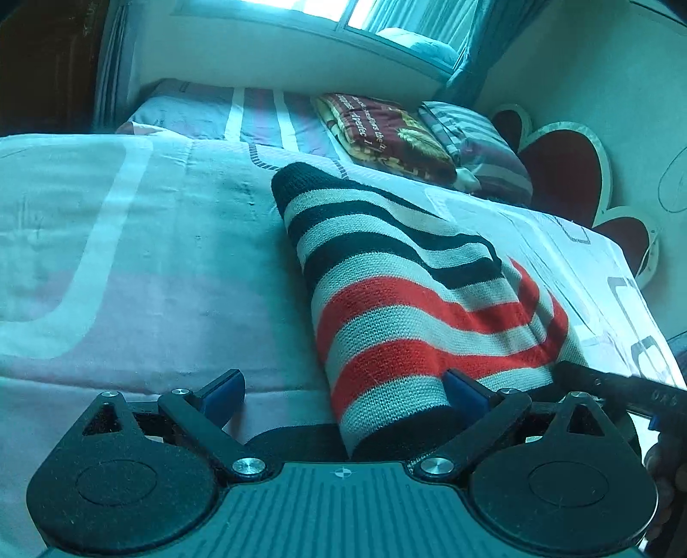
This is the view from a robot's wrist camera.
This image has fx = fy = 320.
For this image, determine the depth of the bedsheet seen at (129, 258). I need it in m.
0.16 m
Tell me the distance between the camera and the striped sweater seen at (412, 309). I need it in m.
0.14 m
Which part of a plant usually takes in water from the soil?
The roots
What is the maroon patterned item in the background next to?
It is next to a striped pillow.
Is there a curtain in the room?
Yes, there is.
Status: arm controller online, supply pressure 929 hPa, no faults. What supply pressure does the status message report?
929 hPa
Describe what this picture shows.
A black gripper is at a striped knit garment lying on a bed, with another bed, pillows and a window behind it.
